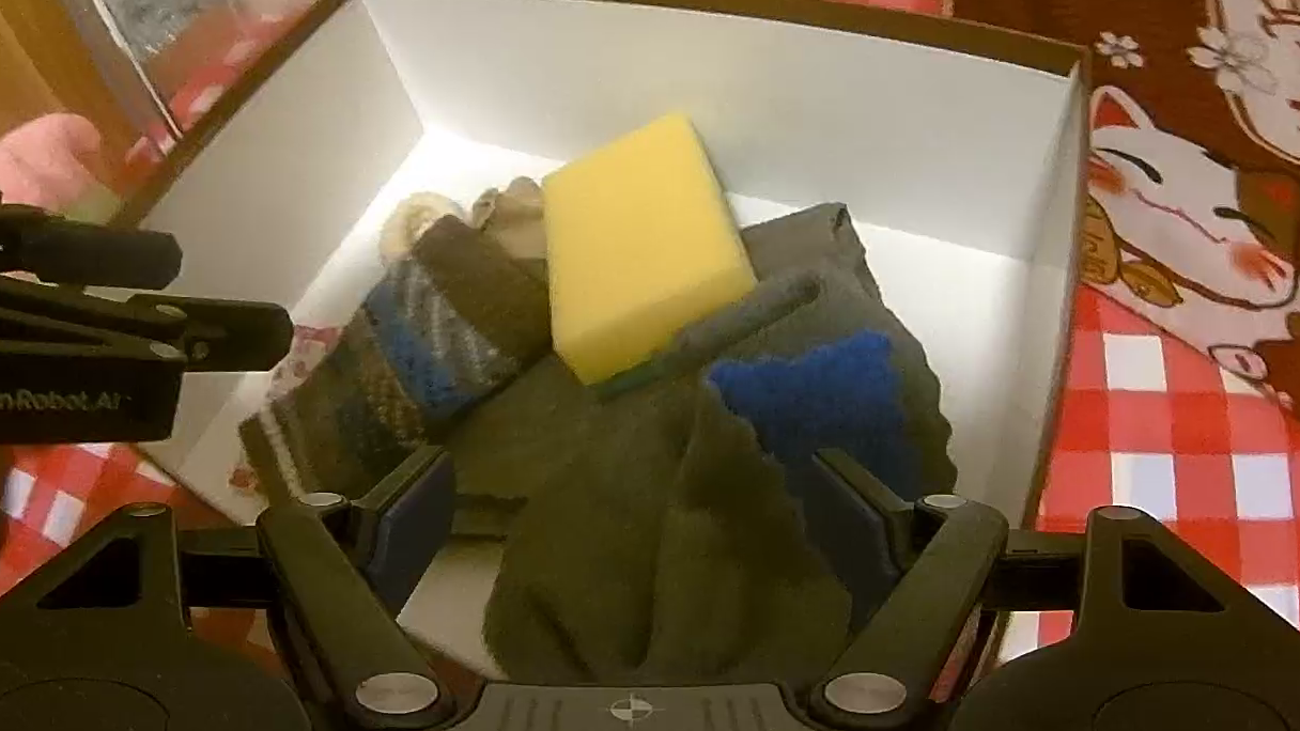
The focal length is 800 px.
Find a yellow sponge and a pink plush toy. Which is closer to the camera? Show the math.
Yellow sponge: at (646, 252), depth ≈ 28.1 cm
Pink plush toy: at (34, 166), depth ≈ 35.4 cm
Compare the depths: 28.1 < 35.4
Answer: yellow sponge
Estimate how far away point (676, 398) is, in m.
0.258
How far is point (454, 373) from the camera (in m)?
0.290
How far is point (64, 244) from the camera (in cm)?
19.2
